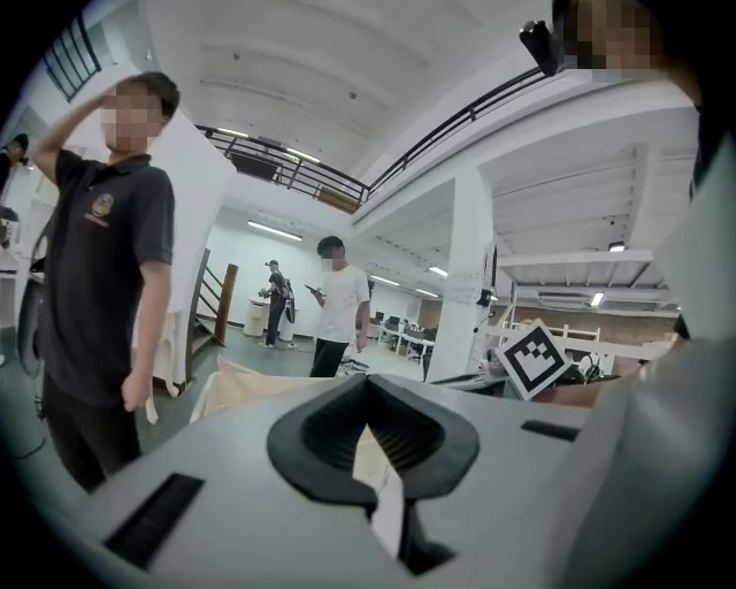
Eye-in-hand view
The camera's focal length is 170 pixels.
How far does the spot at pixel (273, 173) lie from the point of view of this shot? 2.70 metres.
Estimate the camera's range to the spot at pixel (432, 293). 5.37 metres.
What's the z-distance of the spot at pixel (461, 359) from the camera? 0.96 metres.
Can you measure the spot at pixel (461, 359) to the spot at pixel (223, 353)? 2.96 metres.
